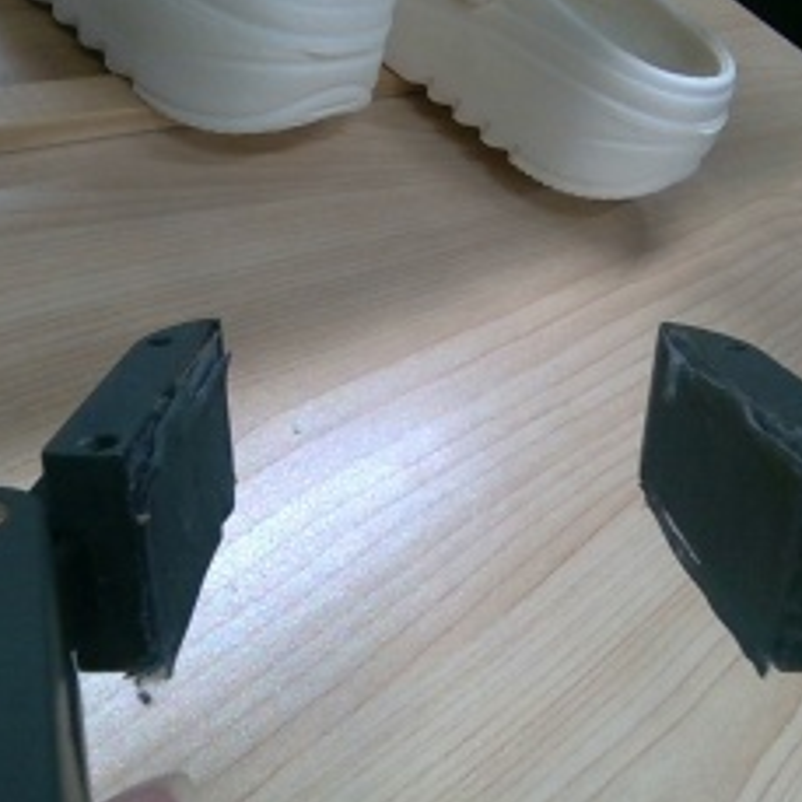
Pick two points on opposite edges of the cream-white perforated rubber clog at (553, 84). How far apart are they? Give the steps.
Actual size: about 12.0 cm
Opposite edges: (418, 84), (733, 84)
Apparent size = 733 - 418 = 315 px
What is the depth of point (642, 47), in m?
0.324
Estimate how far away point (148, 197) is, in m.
0.238
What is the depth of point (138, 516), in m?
0.077
